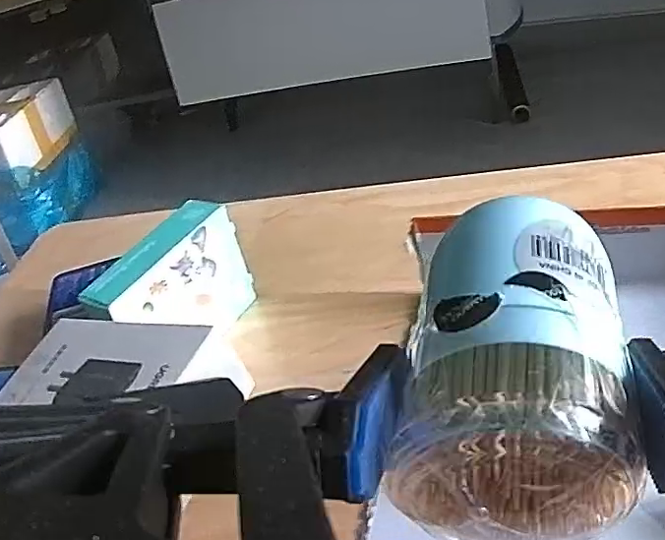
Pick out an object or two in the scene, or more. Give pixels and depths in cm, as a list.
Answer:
- floor [653,94]: 131.6 cm
- long low cabinet [319,16]: 119.7 cm
- toothpick jar [520,360]: 10.9 cm

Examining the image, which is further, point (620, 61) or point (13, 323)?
point (620, 61)

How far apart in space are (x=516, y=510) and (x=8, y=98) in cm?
149.9

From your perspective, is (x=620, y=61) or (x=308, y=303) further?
(x=620, y=61)

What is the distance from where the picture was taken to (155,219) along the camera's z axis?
0.57 metres

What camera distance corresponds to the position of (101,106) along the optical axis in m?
1.56

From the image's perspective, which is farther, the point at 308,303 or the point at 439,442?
the point at 308,303

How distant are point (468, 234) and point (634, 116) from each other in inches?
50.47

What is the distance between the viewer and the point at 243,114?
167.1cm

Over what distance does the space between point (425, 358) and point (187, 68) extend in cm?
126.0

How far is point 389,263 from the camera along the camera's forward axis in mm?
450

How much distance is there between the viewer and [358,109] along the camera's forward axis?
1.56m

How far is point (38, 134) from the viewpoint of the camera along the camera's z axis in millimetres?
1346

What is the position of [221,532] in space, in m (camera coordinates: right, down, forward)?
(-0.054, 0.117, 0.315)

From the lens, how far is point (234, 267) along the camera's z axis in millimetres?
429

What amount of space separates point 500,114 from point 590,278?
1.34 m

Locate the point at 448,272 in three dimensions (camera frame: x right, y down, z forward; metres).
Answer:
(0.021, 0.001, 0.133)

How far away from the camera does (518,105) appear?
53.37 inches
